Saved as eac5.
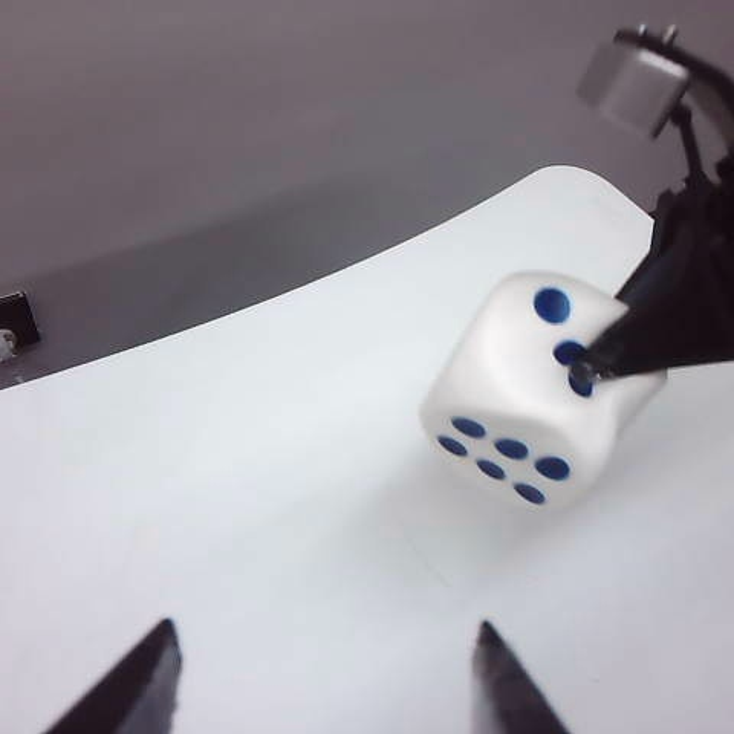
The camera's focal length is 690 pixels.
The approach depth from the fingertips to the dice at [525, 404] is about 16.7 centimetres.
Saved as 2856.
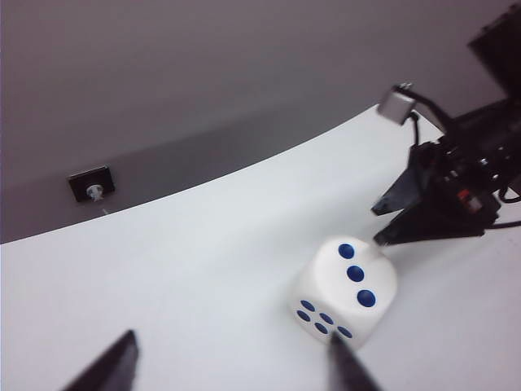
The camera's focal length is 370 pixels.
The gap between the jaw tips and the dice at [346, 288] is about 24.9 centimetres.
